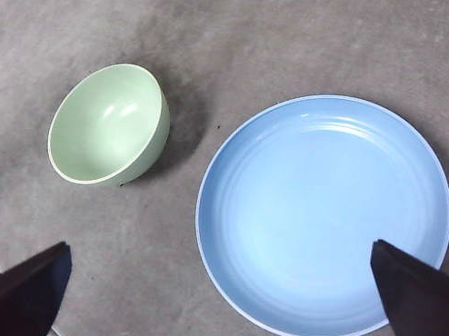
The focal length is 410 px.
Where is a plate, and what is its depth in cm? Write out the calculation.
Location: (323, 216)
Edges: (234, 307), (409, 123)
Size in the image = sqrt((409 - 234)^2 + (307 - 123)^2) = 254 px
Actual size ≈ 19.7 cm
Distance = focal length * actual size / size in the image = 410 * 19.7 / 254 = 31.8 cm
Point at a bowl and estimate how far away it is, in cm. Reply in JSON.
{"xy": [109, 123], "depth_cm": 46.8}
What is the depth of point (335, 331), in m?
0.289
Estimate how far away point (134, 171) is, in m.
0.394
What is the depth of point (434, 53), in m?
0.364
